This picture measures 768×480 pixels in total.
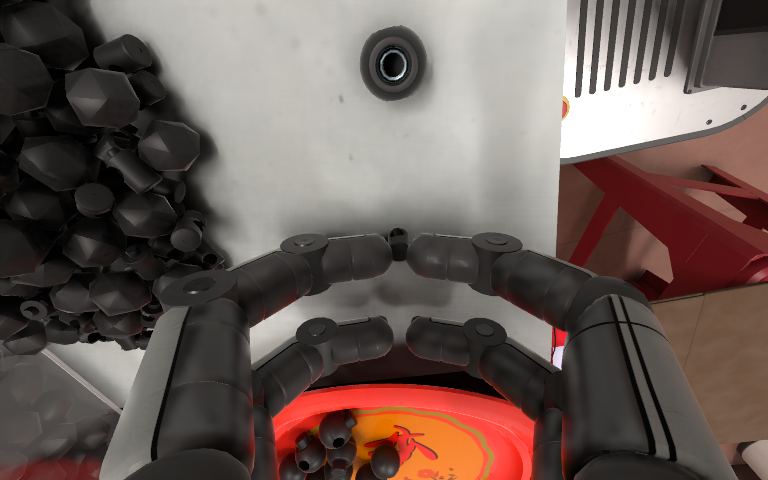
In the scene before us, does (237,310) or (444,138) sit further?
(444,138)

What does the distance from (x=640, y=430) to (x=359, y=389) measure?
109 mm

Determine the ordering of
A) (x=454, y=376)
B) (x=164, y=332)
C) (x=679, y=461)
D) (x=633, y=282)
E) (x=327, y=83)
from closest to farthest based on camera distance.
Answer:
(x=679, y=461)
(x=164, y=332)
(x=327, y=83)
(x=454, y=376)
(x=633, y=282)

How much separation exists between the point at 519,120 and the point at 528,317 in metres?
0.09

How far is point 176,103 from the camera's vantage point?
0.10 metres

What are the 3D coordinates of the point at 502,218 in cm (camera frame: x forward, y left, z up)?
(12.0, -4.6, 0.8)

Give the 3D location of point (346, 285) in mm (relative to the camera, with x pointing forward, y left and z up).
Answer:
(139, 17, -20)

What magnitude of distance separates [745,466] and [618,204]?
1.90 m

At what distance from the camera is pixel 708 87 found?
1.595ft

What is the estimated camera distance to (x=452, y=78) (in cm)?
9.7

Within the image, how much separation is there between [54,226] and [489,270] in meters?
0.14

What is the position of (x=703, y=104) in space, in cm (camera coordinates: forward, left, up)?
(50.5, -52.1, 22.1)

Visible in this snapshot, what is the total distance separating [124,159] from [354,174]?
0.07 meters

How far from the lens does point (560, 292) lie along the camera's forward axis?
0.08 m

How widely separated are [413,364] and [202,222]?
0.396 ft

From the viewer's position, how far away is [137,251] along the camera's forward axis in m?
0.10

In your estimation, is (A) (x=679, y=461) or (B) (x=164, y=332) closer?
(A) (x=679, y=461)

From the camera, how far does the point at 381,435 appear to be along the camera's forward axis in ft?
0.65

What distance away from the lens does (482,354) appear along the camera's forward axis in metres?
0.11

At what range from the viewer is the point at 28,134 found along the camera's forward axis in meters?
0.09

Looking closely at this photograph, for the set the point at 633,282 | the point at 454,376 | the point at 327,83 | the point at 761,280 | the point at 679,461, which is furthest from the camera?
the point at 633,282

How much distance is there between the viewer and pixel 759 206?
27.22 inches

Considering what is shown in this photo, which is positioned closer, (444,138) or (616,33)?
(444,138)
